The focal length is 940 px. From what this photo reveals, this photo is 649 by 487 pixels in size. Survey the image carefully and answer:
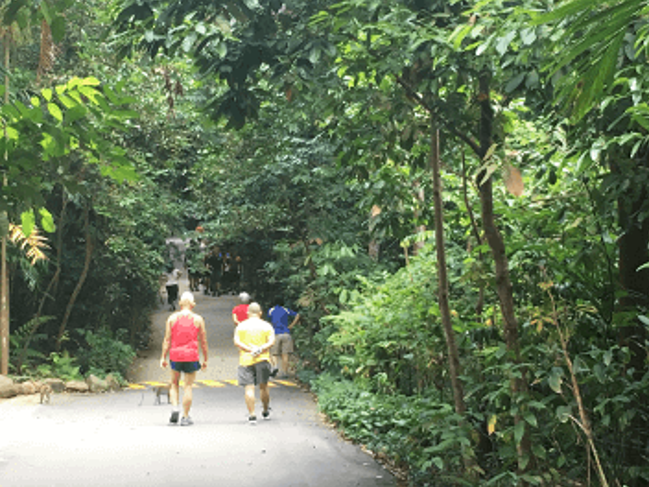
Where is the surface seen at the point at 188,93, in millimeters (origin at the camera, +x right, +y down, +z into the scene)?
(-3748, -4164, 25690)

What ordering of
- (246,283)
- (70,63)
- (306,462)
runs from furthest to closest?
(246,283) > (70,63) > (306,462)

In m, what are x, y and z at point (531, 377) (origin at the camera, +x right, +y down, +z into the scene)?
(1.47, 0.96, 6.98)

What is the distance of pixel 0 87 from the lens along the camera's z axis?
17178 mm

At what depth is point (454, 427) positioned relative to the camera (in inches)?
304

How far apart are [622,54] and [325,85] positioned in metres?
3.18

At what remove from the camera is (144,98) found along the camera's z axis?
22.9m

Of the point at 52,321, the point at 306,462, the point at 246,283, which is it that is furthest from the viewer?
the point at 246,283

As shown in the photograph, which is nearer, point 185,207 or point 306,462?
point 306,462

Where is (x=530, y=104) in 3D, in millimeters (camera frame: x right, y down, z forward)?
(1755, -1203, 8372)

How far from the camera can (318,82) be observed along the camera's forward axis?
324 inches

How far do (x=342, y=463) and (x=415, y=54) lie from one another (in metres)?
4.63

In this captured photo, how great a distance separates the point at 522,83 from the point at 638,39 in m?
2.24

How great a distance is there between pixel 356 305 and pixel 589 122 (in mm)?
6681

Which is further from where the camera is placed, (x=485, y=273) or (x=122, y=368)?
(x=122, y=368)

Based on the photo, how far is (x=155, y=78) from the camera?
23.1 meters

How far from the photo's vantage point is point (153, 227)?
25750mm

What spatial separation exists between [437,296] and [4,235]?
4.37 meters

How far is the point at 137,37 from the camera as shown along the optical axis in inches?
343

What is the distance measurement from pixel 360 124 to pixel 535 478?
3.72 metres

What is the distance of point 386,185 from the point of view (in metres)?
9.22

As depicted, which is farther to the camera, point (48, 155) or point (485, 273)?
point (485, 273)

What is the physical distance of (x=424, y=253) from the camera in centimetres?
1061
